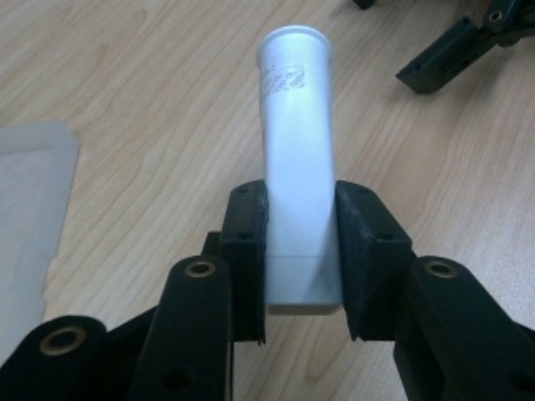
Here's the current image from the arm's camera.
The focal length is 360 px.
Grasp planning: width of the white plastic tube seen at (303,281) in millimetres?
19 mm.
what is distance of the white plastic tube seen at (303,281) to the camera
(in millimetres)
91 mm.
